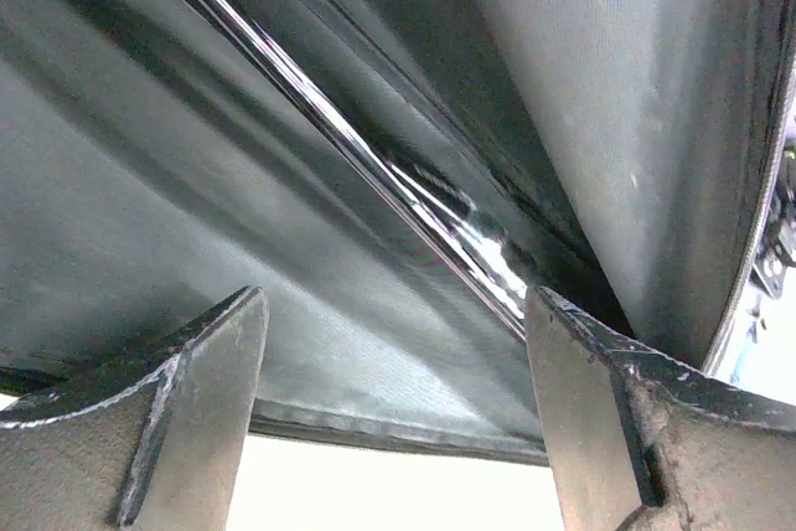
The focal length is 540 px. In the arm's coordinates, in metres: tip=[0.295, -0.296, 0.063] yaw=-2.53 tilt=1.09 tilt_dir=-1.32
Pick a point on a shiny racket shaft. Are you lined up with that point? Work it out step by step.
Shiny racket shaft: at (381, 173)
Spot straight below the gripper: (315, 299)
Gap right in the image ~ 0.025 m
Gap up in the image ~ 0.047 m
Image right, in the arm's axes = (cos(yaw), sin(yaw)) = (cos(-2.53), sin(-2.53)) = (-0.819, -0.574)
Image up, in the arm's axes = (-sin(yaw), cos(yaw)) = (0.574, -0.819)
Move = gap right * image right + gap up * image up = 0.025 * (-0.819, -0.574) + 0.047 * (0.574, -0.819) = (0.007, -0.053) m
New position = tip + move = (0.295, -0.296) + (0.007, -0.053) = (0.302, -0.349) m
Length of the move = sqrt(0.007**2 + (-0.053)**2) = 0.053 m
Lined up (within 0.02 m)? 0.053 >= 0.02, so no
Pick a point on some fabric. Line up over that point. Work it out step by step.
Fabric: at (108, 184)
Spot straight below the gripper: (315, 299)
Gap right in the image ~ -0.067 m
Gap up in the image ~ 0.033 m
Image right, in the arm's axes = (cos(yaw), sin(yaw)) = (cos(-2.53), sin(-2.53)) = (-0.819, -0.574)
Image up, in the arm's axes = (-sin(yaw), cos(yaw)) = (0.574, -0.819)
Move = gap right * image right + gap up * image up = -0.067 * (-0.819, -0.574) + 0.033 * (0.574, -0.819) = (0.074, 0.011) m
New position = tip + move = (0.295, -0.296) + (0.074, 0.011) = (0.369, -0.285) m
Length of the move = sqrt(0.074**2 + 0.011**2) = 0.075 m
Lined up already (within 0.02 m)? 0.075 >= 0.02, so no
